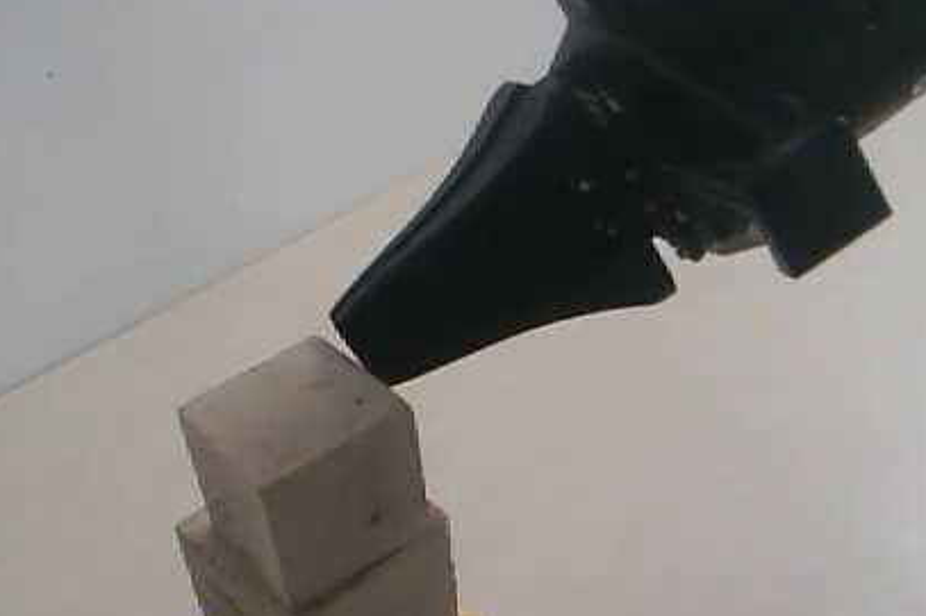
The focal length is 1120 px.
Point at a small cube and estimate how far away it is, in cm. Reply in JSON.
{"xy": [303, 448], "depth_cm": 24.5}
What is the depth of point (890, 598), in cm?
47.7
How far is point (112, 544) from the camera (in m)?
0.571
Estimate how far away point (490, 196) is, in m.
0.239
